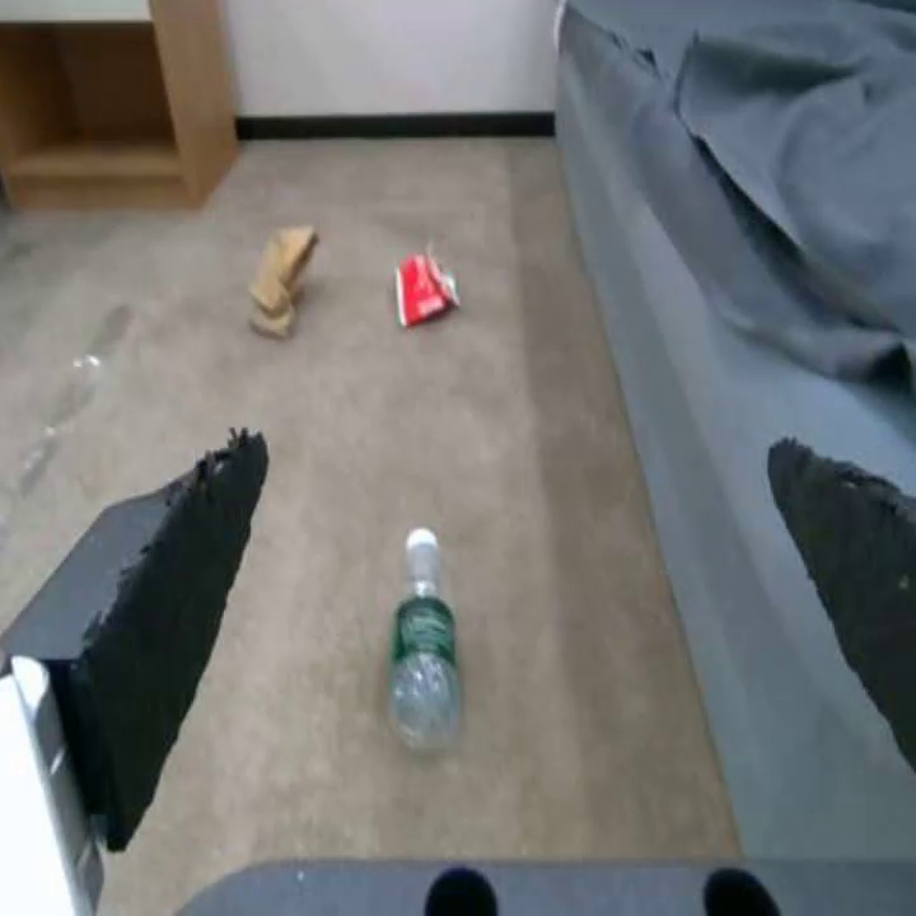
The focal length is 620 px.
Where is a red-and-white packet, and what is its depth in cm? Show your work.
Location: (423, 288)
Edges: (395, 293), (455, 282)
Span in pixels = sqrt((455 - 395)^2 + (293 - 282)^2) = 61 px
Actual span: about 10.4 cm
Depth = focal length * actual span / span in pixels = 620 * 10.4 / 61 = 105.7 cm
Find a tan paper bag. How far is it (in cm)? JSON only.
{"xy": [281, 276], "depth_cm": 98.1}
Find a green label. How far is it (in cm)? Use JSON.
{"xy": [425, 643], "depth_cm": 52.4}
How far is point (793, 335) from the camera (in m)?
0.349
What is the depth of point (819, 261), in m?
0.353
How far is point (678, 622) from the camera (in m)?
0.623
